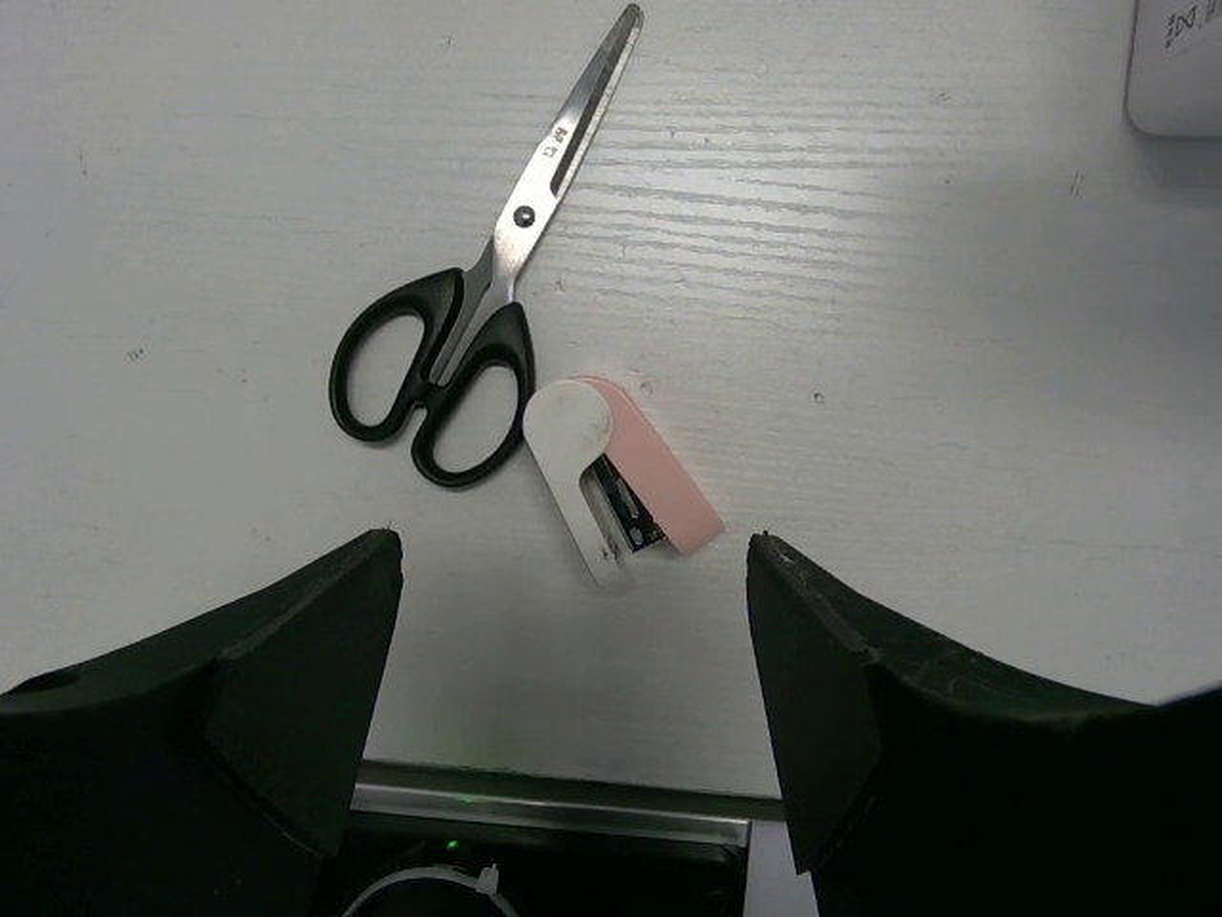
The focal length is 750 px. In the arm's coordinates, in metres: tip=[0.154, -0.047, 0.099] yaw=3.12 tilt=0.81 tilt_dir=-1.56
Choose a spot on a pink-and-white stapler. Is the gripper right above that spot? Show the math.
Pink-and-white stapler: at (615, 482)
Spot straight below the gripper: (586, 506)
Gap right in the picture ≈ 0.008 m
Gap up in the picture ≈ 0.006 m
Picture right, in the arm's axes = (cos(yaw), sin(yaw)) = (cos(3.12), sin(3.12)) = (-1.000, 0.022)
Picture up, in the arm's axes = (-sin(yaw), cos(yaw)) = (-0.022, -1.000)
Move = gap right · picture right + gap up · picture up = 0.008 · (-1.000, 0.022) + 0.006 · (-0.022, -1.000) = (-0.008, -0.006) m
Target = tip + move = (0.154, -0.047) + (-0.008, -0.006) = (0.146, -0.053) m
Length of the move = √((-0.008)² + (-0.006)²) = 0.010 m
Lined up (within 0.02 m)? 0.010 < 0.02, so yes
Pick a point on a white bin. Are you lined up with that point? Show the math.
White bin: at (1175, 67)
Spot straight below the gripper: (586, 506)
Gap right in the picture ≈ 0.157 m
Gap up in the picture ≈ 0.120 m
Picture right, in the arm's axes = (cos(yaw), sin(yaw)) = (cos(3.12), sin(3.12)) = (-1.000, 0.022)
Picture up, in the arm's axes = (-sin(yaw), cos(yaw)) = (-0.022, -1.000)
Move = gap right · picture right + gap up · picture up = 0.157 · (-1.000, 0.022) + 0.120 · (-0.022, -1.000) = (-0.160, -0.117) m
Target = tip + move = (0.154, -0.047) + (-0.160, -0.117) = (-0.006, -0.164) m
Length of the move = √((-0.160)² + (-0.117)²) = 0.198 m
Lined up (within 0.02 m)? 0.198 ≥ 0.02, so no
